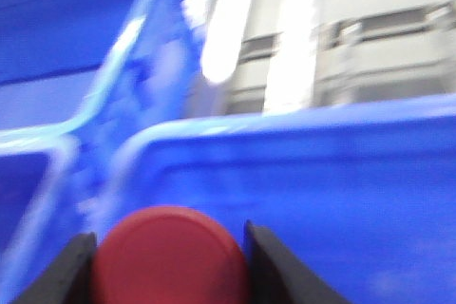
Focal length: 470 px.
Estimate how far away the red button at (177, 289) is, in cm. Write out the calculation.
Physical size: about 3.4 cm
Edges: (92, 289), (248, 289)
Apparent size = 248 - 92 = 156 px
Distance = focal length * physical size / apparent size = 470 * 3.4 / 156 = 10.2 cm
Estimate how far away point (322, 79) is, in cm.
59.0
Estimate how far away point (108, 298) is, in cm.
10.1
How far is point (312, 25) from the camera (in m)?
0.645
